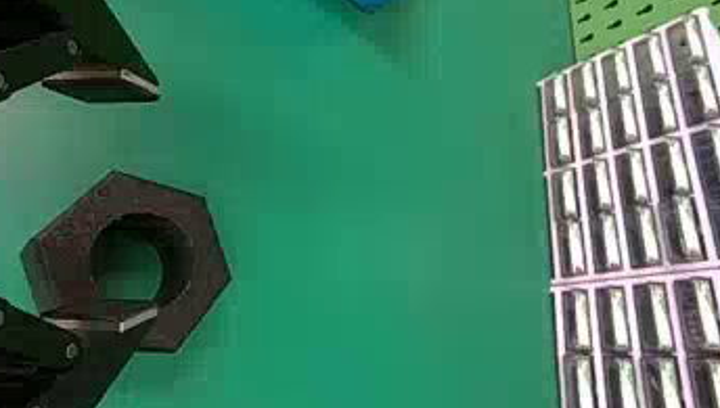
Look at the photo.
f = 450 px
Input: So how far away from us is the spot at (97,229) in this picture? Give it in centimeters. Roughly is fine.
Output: 21 cm
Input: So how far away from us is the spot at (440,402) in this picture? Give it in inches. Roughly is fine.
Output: 16 in
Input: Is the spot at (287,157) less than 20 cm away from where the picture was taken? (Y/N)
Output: N
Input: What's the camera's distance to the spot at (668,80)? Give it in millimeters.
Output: 567 mm
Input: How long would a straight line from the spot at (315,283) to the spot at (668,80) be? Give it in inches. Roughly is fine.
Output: 21 in
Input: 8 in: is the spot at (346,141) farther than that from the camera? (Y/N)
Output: Y
